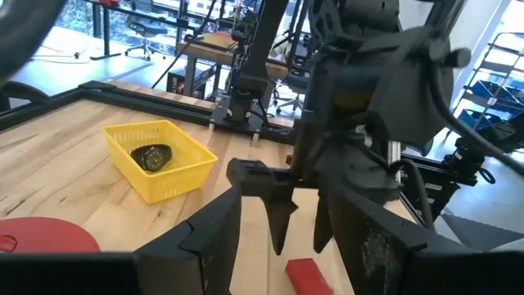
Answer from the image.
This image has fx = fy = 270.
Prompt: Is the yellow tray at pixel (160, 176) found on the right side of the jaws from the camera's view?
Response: no

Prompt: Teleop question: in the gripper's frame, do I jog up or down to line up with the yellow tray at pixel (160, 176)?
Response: down

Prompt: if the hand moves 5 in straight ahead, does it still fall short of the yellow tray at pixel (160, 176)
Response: yes

